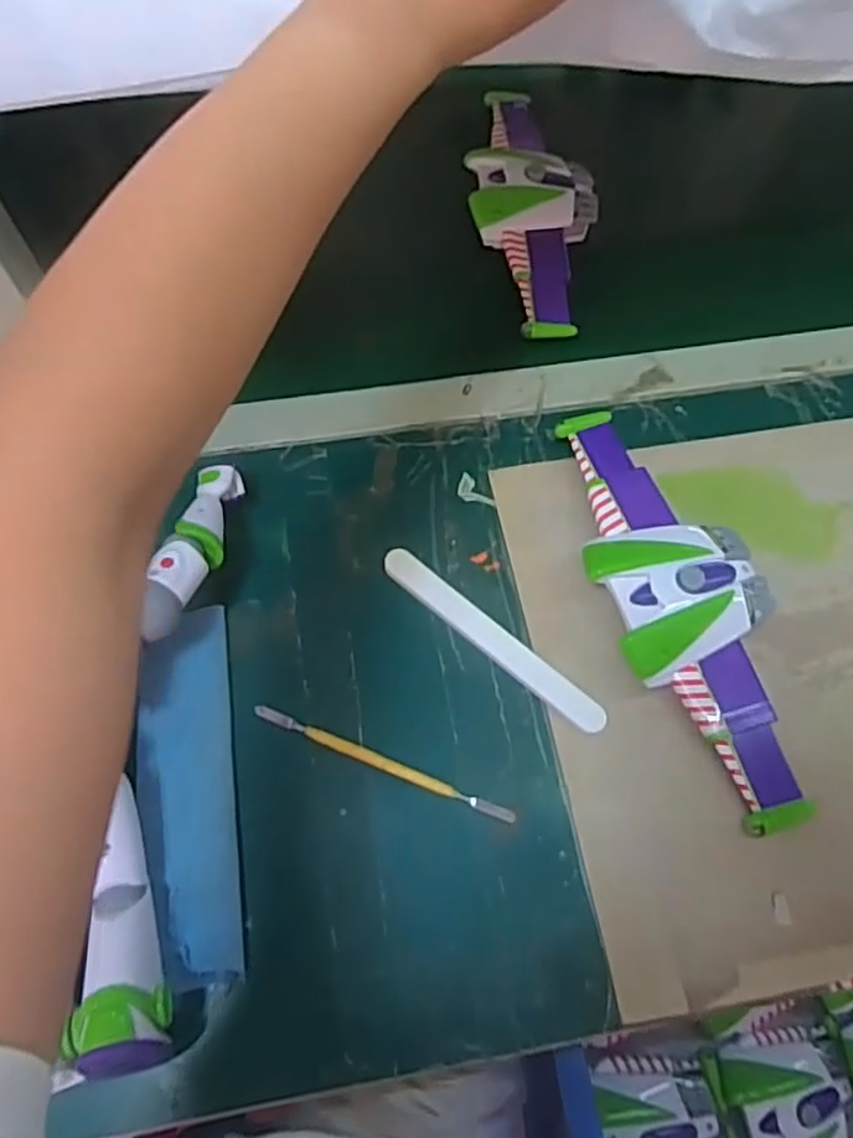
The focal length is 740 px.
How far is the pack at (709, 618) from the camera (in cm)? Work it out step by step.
Opposite edges: (602, 412), (787, 829)
Actual size parallel to the image plane ~ 29.5 cm
Apparent size = sqrt((787 - 602)**2 + (829 - 412)**2) = 456 px
Distance = focal length * actual size / apparent size = 740 * 29.5 / 456 = 47.9 cm
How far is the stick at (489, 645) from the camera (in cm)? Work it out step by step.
Opposite edges: (386, 555), (603, 728)
Actual size parallel to the image plane ~ 18.2 cm
Apparent size = sqrt((603 - 386)**2 + (728 - 555)**2) = 278 px
Distance = focal length * actual size / apparent size = 740 * 18.2 / 278 = 48.4 cm
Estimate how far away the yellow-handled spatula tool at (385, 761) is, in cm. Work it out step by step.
Opposite edges: (254, 709), (516, 820)
Actual size parallel to the image plane ~ 17.3 cm
Apparent size = sqrt((516 - 254)**2 + (820 - 709)**2) = 285 px
Distance = focal length * actual size / apparent size = 740 * 17.3 / 285 = 44.9 cm
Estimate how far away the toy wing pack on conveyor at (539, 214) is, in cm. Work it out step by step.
Opposite edges: (520, 92), (548, 340)
Actual size parallel to the image plane ~ 21.5 cm
Apparent size = sqrt((548 - 520)**2 + (340 - 92)**2) = 250 px
Distance = focal length * actual size / apparent size = 740 * 21.5 / 250 = 63.6 cm
